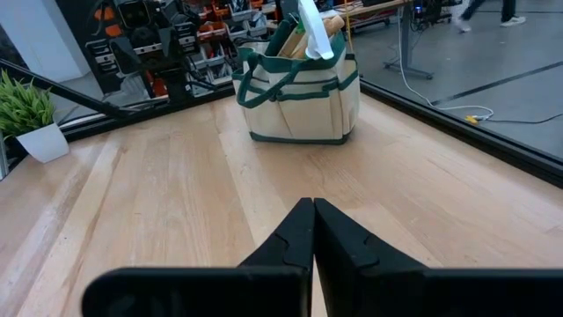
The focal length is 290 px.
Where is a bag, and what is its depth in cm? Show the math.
Position in the image: (297, 93)
Opposite edges: (237, 94), (359, 86)
Span in pixels = sqrt((359 - 237)**2 + (94 - 86)**2) = 122 px
Actual span ~ 16.5 cm
Depth = focal length * actual span / span in pixels = 290 * 16.5 / 122 = 39.2 cm
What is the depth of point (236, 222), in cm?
32.9
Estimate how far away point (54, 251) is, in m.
0.343
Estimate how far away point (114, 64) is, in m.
0.495
